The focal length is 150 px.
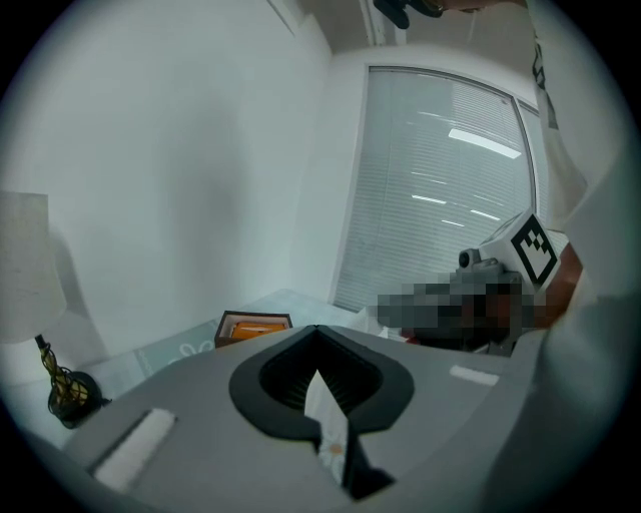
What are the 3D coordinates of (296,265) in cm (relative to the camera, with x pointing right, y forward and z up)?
(-13.0, 83.7, -5.5)

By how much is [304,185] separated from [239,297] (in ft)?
2.150

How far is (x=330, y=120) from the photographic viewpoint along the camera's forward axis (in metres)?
0.743

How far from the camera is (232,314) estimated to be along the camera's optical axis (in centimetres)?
38.9

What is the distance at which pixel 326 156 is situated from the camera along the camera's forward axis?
764mm

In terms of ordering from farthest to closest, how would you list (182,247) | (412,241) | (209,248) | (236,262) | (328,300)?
(328,300)
(412,241)
(236,262)
(209,248)
(182,247)

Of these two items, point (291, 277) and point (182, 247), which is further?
point (291, 277)

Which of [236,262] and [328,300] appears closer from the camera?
[236,262]

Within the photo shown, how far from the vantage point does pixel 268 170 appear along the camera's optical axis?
55.4 centimetres

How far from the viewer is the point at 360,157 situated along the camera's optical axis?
0.730 metres

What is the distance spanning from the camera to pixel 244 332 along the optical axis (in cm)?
33.6

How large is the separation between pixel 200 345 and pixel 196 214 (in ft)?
1.204

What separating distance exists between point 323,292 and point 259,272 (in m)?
0.352

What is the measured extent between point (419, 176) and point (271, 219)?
760 millimetres

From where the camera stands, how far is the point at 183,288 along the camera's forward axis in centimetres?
33.6

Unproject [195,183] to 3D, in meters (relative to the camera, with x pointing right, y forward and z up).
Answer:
(-0.329, 0.311, 0.189)

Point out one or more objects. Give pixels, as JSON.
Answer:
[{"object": "thin white sheet", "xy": [328, 422]}]

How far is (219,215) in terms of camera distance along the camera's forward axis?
0.410 m
